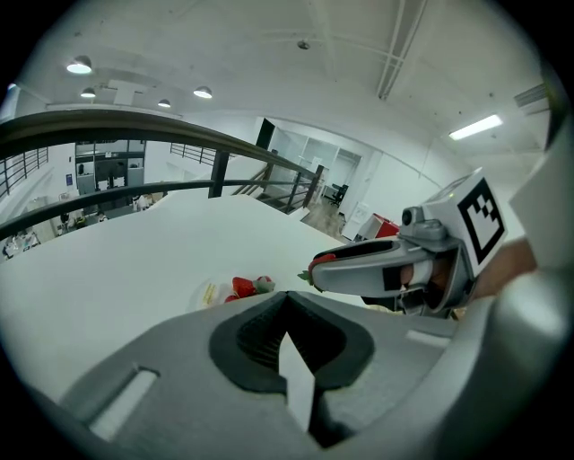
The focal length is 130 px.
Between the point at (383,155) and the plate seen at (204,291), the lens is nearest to the plate seen at (204,291).
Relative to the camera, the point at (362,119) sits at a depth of 2.4 metres.
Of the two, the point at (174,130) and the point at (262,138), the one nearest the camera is the point at (174,130).
